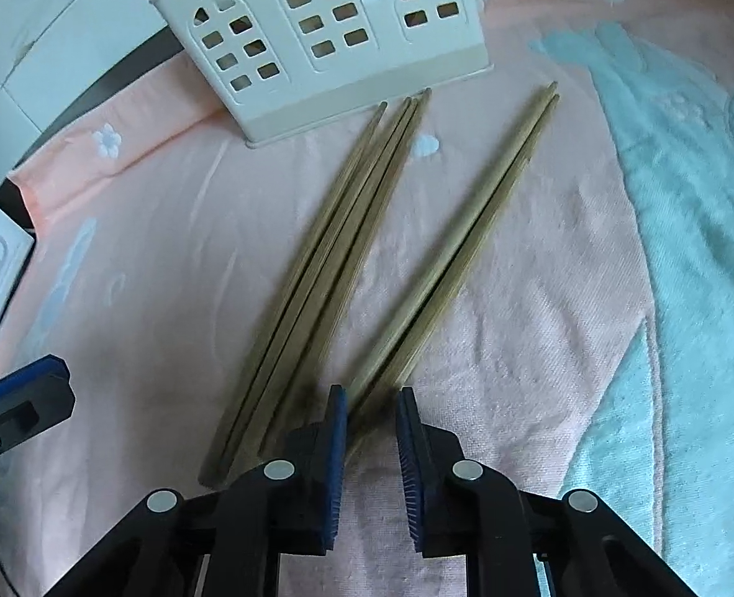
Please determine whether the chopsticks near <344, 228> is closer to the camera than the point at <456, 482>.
No.
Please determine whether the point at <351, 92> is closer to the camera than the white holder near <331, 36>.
No.
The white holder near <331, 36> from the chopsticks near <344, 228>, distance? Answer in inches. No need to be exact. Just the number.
5
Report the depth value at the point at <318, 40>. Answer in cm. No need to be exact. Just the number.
20
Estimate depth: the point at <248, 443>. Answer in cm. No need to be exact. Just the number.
14
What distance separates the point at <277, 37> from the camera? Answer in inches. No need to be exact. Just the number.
8
